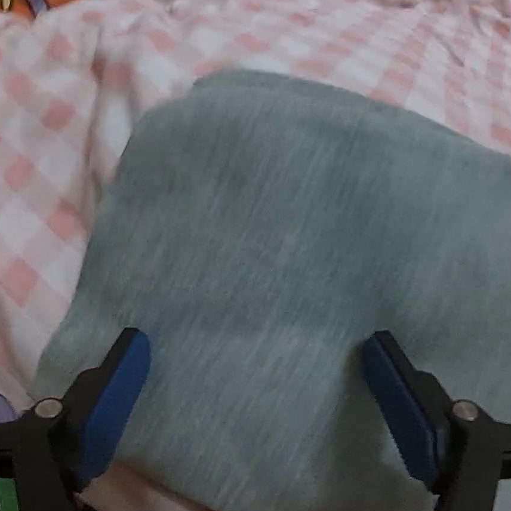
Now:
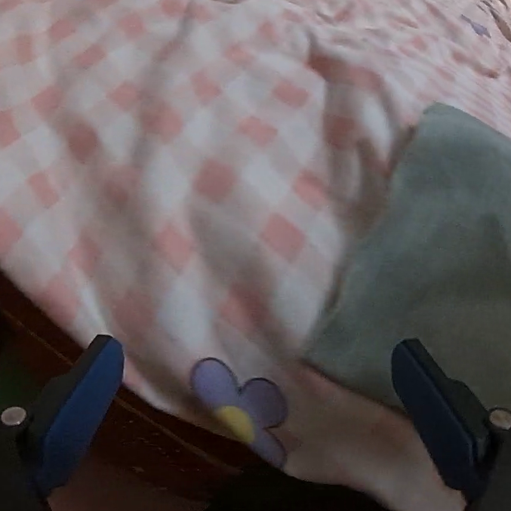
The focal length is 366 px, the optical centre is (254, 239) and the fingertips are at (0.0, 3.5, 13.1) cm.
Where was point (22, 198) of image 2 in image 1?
out of view
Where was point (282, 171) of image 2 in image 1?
[35, 207]
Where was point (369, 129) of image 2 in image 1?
[103, 137]
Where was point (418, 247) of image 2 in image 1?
[141, 275]
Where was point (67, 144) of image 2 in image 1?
out of view
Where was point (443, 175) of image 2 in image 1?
[174, 173]
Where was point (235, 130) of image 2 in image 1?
[1, 176]
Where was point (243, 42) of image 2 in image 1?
[26, 71]
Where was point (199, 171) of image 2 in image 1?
out of view
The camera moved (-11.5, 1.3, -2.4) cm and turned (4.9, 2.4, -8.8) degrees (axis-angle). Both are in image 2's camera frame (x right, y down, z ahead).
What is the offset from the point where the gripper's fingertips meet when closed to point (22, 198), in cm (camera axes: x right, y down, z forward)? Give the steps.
In image 1: out of view, so can't triangulate
Depth by eye ≈ 13.5 cm
Right of the camera ≈ -10.1 cm
Down from the camera ≈ -1.8 cm
Offset = (right, down, depth) − fingertips = (-10.1, -1.8, 13.5) − (0.0, 3.5, 13.1) = (-10.1, -5.3, 0.4) cm
Would closing now pinch that exact spot? no
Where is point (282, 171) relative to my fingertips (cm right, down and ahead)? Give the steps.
In image 1: (35, 207)
Lens distortion: too large to triangulate
Depth by eye ≈ 16.2 cm
Right of the camera = (x − centre x) × depth / focal length = (282 − 254) × 16.2 / 366 = 1.2 cm
Down from the camera = (y − centre y) × depth / focal length = (171 − 239) × 16.2 / 366 = -3.0 cm
Offset = (right, down, depth) − fingertips = (1.2, -3.0, 16.2) − (0.0, 3.5, 13.1) = (1.2, -6.5, 3.1) cm
Would closing now pinch that exact spot? no
